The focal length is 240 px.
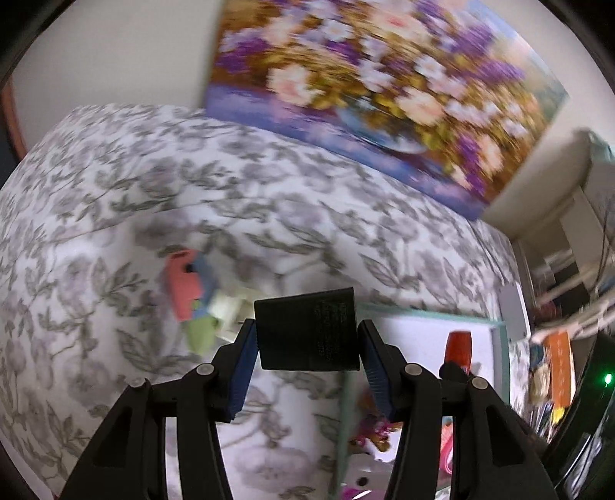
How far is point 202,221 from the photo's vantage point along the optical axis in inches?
9.98

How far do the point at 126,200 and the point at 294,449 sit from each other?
0.350 metres

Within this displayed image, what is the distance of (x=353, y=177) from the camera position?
0.356m

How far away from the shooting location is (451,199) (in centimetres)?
38.9

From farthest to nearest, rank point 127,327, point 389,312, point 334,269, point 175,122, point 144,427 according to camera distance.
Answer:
1. point 175,122
2. point 334,269
3. point 389,312
4. point 127,327
5. point 144,427

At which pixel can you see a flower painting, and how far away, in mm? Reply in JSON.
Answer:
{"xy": [364, 84], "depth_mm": 272}

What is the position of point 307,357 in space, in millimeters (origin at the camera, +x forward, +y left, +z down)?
(105, 0, 43)

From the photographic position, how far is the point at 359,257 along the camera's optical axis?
11.35 inches

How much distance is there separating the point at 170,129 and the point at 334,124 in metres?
0.286

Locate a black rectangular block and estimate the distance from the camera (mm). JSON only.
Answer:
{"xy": [307, 330], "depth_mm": 106}

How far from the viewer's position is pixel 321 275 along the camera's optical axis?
0.262 m

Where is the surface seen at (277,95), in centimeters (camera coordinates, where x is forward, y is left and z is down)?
(30.9, 4.6, -27.4)

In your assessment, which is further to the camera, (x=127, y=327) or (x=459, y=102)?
(x=459, y=102)

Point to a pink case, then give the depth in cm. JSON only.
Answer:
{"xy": [181, 285], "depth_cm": 19.9}

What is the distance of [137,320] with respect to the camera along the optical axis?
18.7 cm

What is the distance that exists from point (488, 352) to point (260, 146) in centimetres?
49.6

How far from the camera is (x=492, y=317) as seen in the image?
1.038 feet

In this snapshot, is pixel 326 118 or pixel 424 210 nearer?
pixel 326 118

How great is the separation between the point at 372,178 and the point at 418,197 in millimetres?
99

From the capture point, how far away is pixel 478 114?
0.819 ft
